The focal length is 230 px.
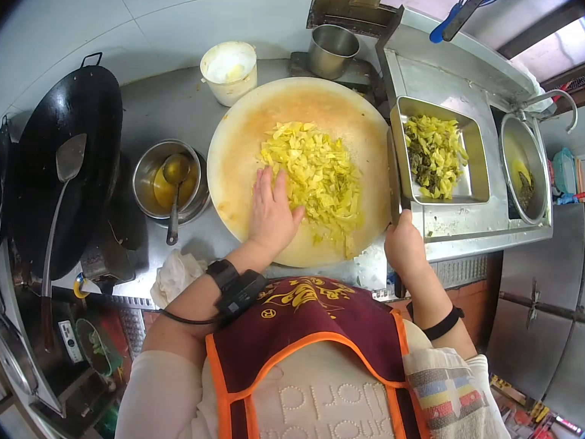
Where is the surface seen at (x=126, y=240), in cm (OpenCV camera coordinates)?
(-41.3, 4.7, 46.9)

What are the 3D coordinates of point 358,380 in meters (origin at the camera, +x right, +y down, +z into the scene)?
(0.058, 0.142, 0.164)

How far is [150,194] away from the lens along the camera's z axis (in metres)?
0.451

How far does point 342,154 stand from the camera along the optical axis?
40.9 cm

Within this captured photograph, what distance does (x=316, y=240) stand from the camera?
0.433m

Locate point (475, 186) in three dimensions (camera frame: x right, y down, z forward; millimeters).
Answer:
(415, -80, 405)

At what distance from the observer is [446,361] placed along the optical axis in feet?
0.507

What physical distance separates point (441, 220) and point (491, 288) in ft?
5.096

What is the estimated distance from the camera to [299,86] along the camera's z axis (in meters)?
0.433

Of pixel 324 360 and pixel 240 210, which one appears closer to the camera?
pixel 324 360

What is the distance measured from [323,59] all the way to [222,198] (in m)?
0.364

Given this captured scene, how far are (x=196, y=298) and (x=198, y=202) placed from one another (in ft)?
0.847

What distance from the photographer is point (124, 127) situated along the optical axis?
46.7 centimetres

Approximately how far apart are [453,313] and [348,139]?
14.69 inches

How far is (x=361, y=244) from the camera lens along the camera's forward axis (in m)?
0.451

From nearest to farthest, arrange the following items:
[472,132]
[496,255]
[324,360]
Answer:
1. [324,360]
2. [472,132]
3. [496,255]

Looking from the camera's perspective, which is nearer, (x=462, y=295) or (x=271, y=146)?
(x=271, y=146)

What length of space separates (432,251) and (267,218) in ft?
1.061

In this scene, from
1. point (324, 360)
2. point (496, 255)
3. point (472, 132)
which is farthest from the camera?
point (496, 255)

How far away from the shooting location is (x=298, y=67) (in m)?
0.467

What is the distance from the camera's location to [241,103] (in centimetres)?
42.1

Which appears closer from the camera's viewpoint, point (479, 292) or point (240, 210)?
point (240, 210)

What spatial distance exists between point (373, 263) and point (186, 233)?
0.437 m
